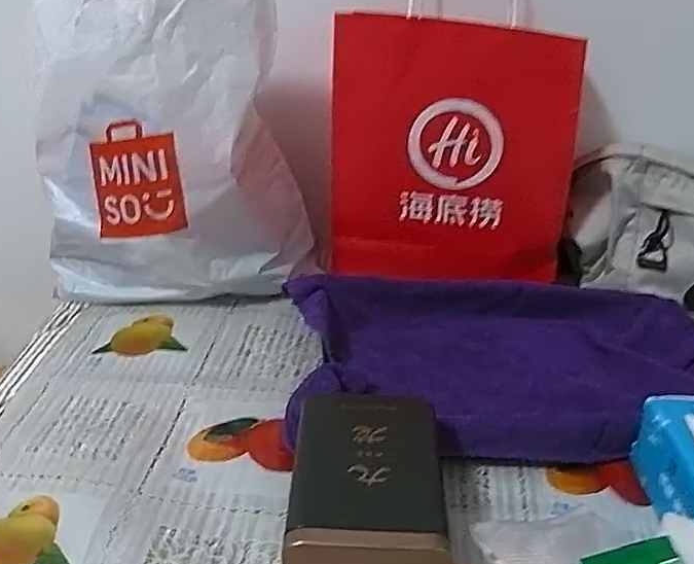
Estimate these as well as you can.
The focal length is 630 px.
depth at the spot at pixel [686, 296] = 582 mm
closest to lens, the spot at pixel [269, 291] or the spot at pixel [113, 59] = the spot at pixel [113, 59]
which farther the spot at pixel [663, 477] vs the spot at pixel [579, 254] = the spot at pixel [579, 254]
